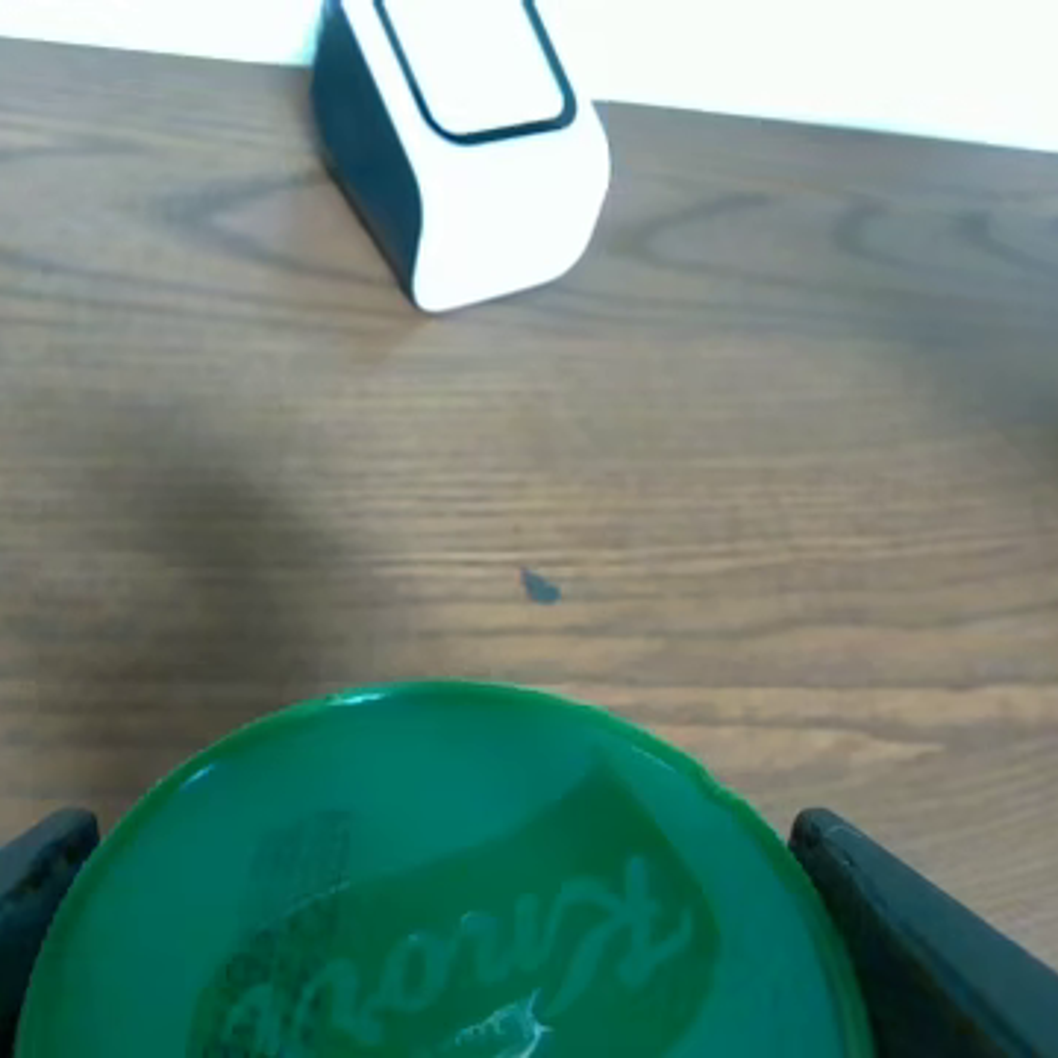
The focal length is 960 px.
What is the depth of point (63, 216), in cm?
35.9
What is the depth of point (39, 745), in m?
0.261
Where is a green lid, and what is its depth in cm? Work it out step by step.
Pixel: (436, 877)
Endpoints: (83, 869), (797, 869)
Apparent size = 797 - 83 = 714 px
Real size ~ 6.1 cm
Distance from the camera = focal length * real size / apparent size = 960 * 6.1 / 714 = 8.2 cm
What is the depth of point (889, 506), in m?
0.396
